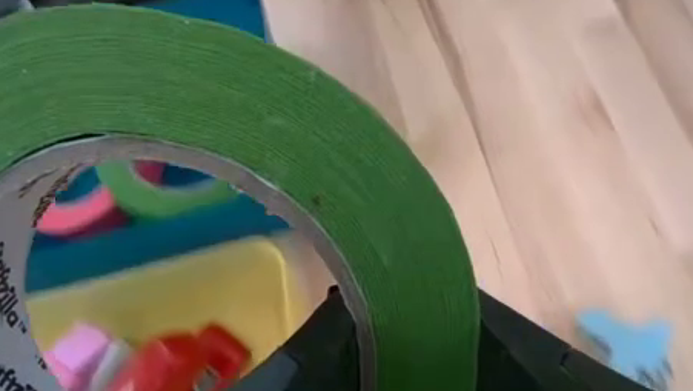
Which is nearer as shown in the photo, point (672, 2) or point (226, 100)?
point (226, 100)

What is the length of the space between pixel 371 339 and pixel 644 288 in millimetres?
270

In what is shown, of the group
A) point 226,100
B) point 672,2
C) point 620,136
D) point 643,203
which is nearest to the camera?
point 226,100

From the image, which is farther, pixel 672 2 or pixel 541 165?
pixel 672 2

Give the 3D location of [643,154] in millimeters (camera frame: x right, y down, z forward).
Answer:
(199, -27, 326)

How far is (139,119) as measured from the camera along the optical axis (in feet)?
0.258

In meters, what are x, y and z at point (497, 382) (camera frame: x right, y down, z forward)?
(0.024, 0.029, 0.075)

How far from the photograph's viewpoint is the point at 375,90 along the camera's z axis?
393 mm

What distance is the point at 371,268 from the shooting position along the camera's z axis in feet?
0.270

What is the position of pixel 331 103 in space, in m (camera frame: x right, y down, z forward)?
(-0.002, -0.014, 0.079)

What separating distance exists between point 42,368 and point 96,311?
0.216m

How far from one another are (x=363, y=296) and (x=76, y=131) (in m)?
0.052

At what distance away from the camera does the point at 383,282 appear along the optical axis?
0.083 metres

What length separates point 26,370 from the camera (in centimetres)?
10.7

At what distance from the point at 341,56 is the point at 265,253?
0.206 meters

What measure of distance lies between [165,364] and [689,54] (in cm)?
40.4

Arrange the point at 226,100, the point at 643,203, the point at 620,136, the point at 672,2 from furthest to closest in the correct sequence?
the point at 672,2, the point at 620,136, the point at 643,203, the point at 226,100

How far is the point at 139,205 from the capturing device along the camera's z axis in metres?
0.333

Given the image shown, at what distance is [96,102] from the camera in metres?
0.078

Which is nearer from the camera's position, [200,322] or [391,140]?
[391,140]

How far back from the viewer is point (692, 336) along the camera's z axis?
10.62 inches

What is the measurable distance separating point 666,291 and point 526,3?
24.7cm

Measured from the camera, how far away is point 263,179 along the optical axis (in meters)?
0.081
